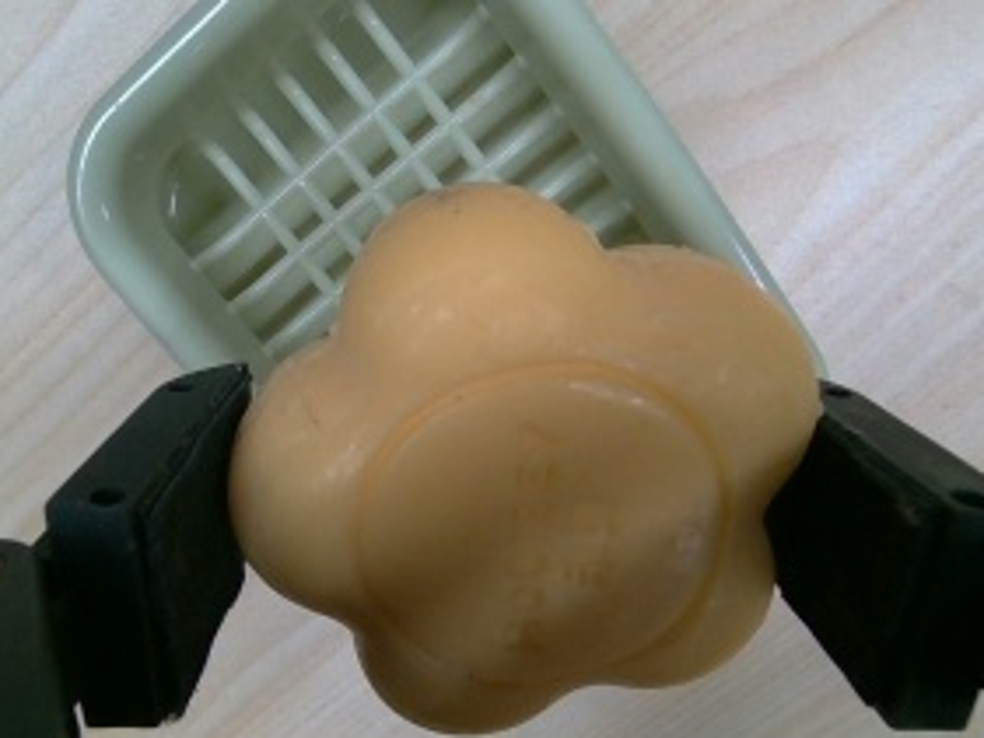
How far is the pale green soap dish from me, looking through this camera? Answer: About 135 mm from the camera.
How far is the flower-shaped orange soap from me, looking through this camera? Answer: About 74 mm from the camera.
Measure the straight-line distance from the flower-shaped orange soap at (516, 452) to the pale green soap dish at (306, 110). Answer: They're about 91 mm apart.
